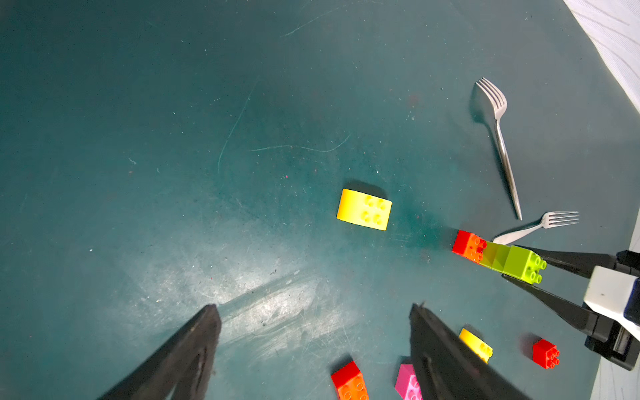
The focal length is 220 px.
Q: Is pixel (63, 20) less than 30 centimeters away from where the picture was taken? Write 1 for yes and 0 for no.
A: 1
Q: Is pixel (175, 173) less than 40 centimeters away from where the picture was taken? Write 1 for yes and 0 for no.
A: 1
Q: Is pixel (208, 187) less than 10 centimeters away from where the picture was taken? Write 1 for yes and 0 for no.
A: 0
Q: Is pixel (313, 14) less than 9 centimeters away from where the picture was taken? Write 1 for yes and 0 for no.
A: 0
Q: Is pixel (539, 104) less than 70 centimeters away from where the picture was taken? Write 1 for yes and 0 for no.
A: 1
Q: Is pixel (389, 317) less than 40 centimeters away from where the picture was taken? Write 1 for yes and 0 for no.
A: 1
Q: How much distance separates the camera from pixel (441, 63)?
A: 28.7 centimeters
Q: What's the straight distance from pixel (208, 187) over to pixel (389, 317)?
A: 25.7 centimeters
